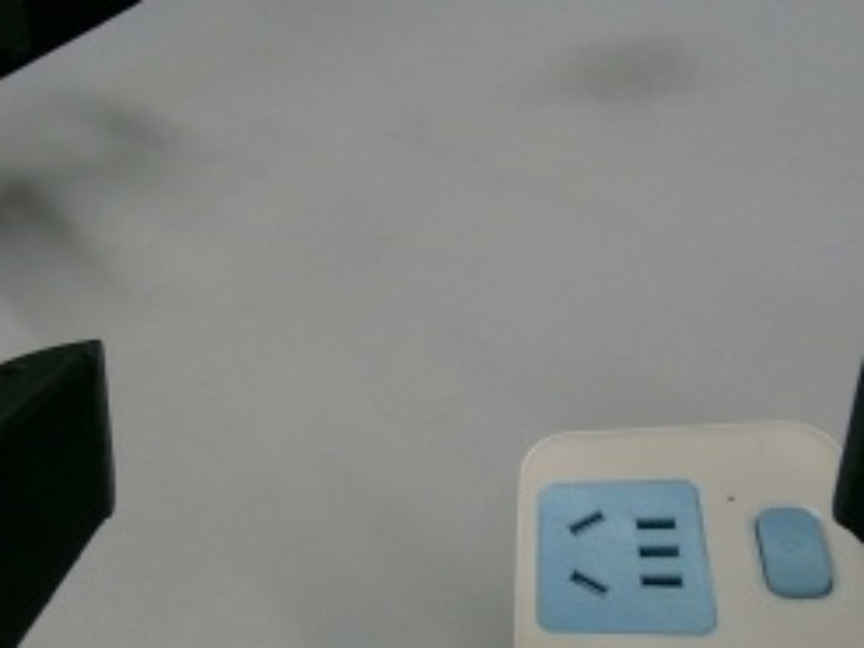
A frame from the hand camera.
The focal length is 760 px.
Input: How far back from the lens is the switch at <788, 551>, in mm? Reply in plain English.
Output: Relative to the camera, the switch at <788, 551> sits at a depth of 148 mm.
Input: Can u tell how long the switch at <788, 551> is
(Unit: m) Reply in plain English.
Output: In the real world, the longest dimension of the switch at <788, 551> is about 0.017 m.
